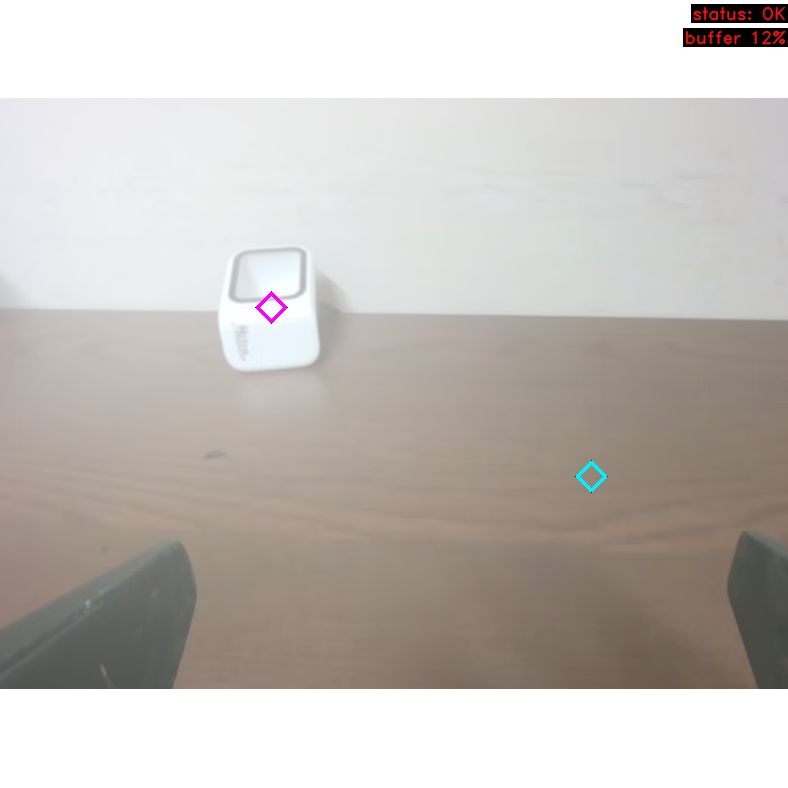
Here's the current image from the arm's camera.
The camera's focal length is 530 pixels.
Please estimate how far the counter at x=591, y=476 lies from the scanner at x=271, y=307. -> 31.5 cm
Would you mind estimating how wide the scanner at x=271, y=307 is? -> 8.6 cm
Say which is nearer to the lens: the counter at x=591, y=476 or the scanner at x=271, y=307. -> the counter
